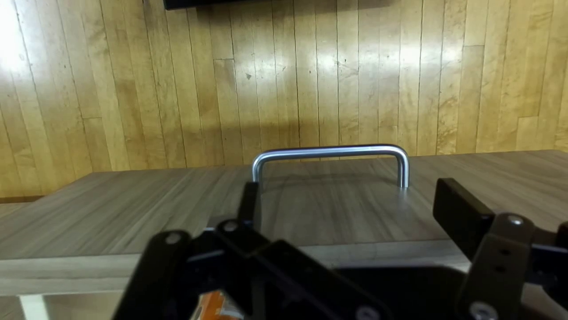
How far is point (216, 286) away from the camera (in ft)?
0.386

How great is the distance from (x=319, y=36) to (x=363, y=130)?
0.300m

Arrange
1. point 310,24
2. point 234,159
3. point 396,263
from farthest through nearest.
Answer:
point 234,159, point 310,24, point 396,263

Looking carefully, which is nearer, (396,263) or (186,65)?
(396,263)

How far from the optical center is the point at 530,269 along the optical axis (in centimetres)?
11.5

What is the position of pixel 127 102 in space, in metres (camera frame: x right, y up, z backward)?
(-0.471, 0.169, -0.964)

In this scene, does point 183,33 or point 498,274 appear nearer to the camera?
point 498,274

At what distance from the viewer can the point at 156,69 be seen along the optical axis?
940mm

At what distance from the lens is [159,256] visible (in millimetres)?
100

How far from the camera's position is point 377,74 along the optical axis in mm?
936

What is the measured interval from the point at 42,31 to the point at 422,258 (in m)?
1.144

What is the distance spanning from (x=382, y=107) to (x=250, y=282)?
93.1cm

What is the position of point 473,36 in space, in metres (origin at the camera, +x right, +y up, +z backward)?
(0.521, 0.344, -0.906)

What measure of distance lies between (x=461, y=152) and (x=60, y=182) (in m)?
1.244

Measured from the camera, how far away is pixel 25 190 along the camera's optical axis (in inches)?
40.37

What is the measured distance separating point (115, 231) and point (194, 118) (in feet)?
2.726

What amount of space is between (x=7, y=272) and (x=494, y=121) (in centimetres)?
111.6

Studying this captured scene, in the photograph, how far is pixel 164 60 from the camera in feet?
3.067

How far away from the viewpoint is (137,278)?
9.1 centimetres

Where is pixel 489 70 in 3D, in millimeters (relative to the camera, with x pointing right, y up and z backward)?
(579, 254, -929)

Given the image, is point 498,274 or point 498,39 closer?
point 498,274

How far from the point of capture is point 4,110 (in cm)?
96.9

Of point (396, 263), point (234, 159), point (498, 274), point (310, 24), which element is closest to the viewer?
point (498, 274)
